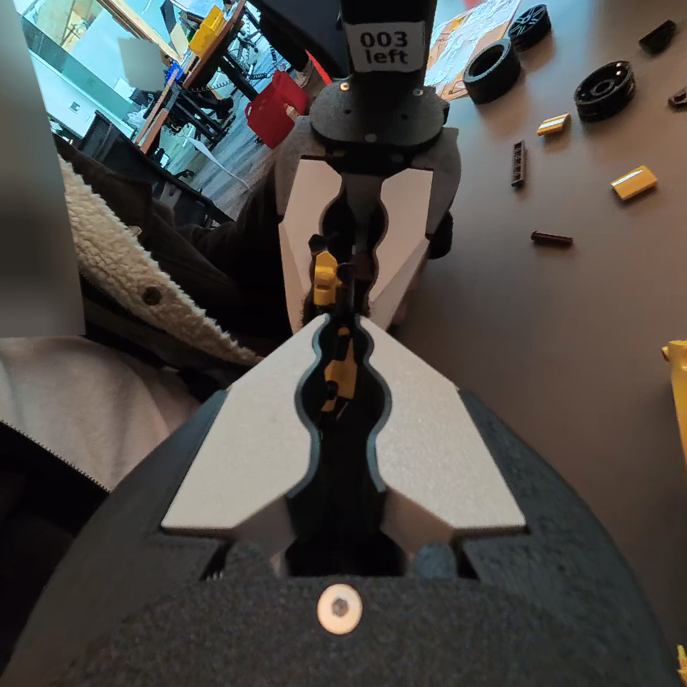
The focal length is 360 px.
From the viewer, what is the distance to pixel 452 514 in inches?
2.51

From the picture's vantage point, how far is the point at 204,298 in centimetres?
37.0

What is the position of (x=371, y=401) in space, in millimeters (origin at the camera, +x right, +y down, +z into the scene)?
(9, 17, 108)

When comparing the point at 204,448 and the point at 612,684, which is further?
the point at 204,448

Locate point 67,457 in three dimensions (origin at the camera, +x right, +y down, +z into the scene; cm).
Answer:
(-20.8, 8.6, 27.3)

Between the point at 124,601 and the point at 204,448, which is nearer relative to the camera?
the point at 124,601

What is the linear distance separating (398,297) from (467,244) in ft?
0.437

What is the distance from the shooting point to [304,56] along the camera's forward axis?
9.017ft

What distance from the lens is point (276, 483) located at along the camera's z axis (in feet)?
0.231

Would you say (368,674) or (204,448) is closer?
(368,674)

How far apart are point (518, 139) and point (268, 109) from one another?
3.016 m

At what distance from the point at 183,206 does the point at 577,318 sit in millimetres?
2189

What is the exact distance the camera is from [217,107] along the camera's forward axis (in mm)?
4048

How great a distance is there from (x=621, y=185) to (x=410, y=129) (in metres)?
0.124

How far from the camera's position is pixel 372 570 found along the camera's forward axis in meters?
0.209

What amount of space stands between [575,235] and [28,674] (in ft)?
0.884

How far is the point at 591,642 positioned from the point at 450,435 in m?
0.040

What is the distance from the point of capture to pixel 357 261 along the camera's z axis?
0.236 m

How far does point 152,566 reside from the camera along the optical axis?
0.057 meters

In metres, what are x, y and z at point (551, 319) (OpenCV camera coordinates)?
(0.118, -0.013, 0.205)

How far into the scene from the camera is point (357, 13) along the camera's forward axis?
17.6cm
